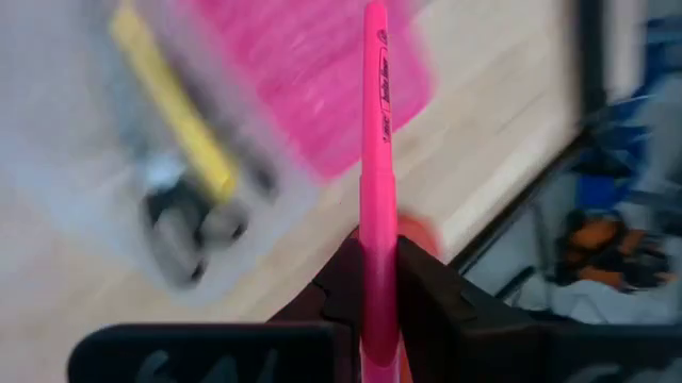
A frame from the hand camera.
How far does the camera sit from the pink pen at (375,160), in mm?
101 mm
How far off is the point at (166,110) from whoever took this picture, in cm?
23.1 cm
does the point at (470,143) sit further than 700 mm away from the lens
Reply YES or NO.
NO
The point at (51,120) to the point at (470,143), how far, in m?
0.380 m
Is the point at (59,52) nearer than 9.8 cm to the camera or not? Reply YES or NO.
NO
